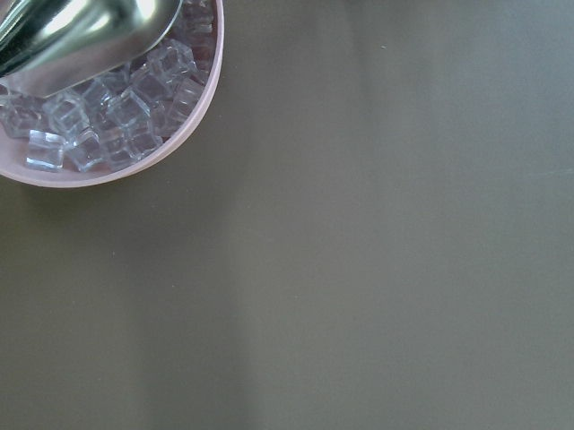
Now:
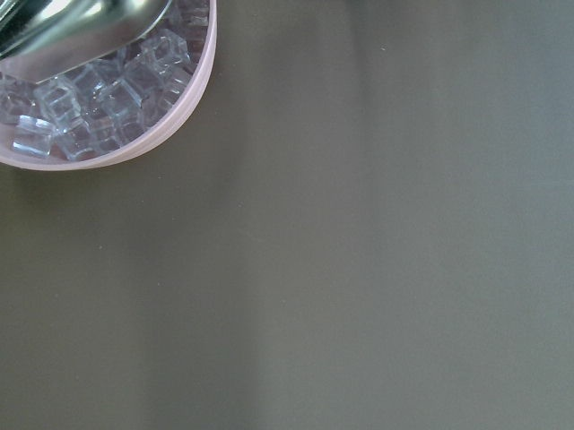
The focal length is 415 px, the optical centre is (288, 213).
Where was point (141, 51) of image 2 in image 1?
[147, 61]
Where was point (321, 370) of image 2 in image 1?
[334, 360]
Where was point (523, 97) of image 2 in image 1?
[520, 90]
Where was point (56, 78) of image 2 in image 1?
[63, 92]
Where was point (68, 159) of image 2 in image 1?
[79, 171]
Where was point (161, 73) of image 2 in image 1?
[168, 82]
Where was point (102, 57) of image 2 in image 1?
[110, 70]
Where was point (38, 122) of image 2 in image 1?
[47, 136]
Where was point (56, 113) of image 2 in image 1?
[66, 126]
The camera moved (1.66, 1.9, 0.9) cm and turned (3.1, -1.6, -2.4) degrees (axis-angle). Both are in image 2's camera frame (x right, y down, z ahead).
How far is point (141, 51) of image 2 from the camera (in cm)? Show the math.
Match in image 1: (147, 61)
Lens distortion: small
Corrected for the turn = (147, 61) rotated by (-3.1, 1.6, 2.4) degrees = (168, 82)
Disparity in y = 82 - 51 = 31 px
Pixels from centre = 82 - 213 = -131 px
Depth = (focal length * move down - pixels from centre * move ahead) / disparity = (415 * 1.9 - (-131) * 0.9) / 31 = (788.5 - (-117.9)) / 31 = 906.4 / 31 = 29.2 cm
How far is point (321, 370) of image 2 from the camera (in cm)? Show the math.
Match in image 1: (334, 360)
Lens distortion: small
Corrected for the turn = (334, 360) rotated by (-3.1, 1.6, 2.4) degrees = (340, 388)
Disparity in x = 340 - 321 = 19 px
Pixels from centre = 340 - 288 = 52 px
Depth = (focal length * move right - pixels from centre * move ahead) / disparity = (415 * 1.66 - 52 * 0.9) / 19 = (688.9 - 46.8) / 19 = 642.1 / 19 = 33.8 cm
